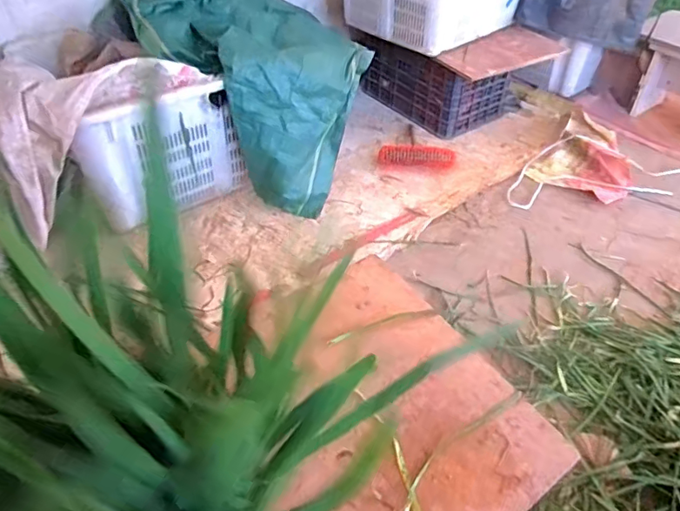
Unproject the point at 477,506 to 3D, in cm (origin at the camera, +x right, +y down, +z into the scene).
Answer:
(14.4, 25.9, 54.6)

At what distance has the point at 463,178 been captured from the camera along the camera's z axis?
56.38 inches

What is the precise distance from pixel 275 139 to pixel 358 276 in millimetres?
598

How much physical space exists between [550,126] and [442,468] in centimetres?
138.2

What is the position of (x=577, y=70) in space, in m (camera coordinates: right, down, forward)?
(0.825, -0.639, 1.701)

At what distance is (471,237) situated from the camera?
4.231 feet

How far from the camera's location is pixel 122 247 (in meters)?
1.261

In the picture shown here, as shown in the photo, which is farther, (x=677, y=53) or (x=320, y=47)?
(x=677, y=53)

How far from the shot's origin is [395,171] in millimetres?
1470

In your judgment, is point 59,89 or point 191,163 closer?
point 59,89

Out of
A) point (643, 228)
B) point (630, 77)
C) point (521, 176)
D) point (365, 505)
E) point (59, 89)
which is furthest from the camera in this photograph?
point (630, 77)

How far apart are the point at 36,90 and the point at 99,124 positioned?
118 millimetres

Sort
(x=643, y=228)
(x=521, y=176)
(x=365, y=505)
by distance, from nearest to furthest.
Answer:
(x=365, y=505) → (x=643, y=228) → (x=521, y=176)

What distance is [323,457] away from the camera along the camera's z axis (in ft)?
1.912

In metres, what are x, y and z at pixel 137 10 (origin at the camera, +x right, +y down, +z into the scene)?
(-0.473, -0.577, 1.218)

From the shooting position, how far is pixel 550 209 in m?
1.350

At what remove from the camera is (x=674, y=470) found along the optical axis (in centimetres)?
80.9

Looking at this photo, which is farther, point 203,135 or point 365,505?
point 203,135

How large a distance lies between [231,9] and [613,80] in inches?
52.54

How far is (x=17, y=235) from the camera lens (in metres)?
1.105

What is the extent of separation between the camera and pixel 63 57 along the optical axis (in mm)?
1124

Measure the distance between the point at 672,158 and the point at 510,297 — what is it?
0.815 meters

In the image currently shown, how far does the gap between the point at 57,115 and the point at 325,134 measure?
0.576 m
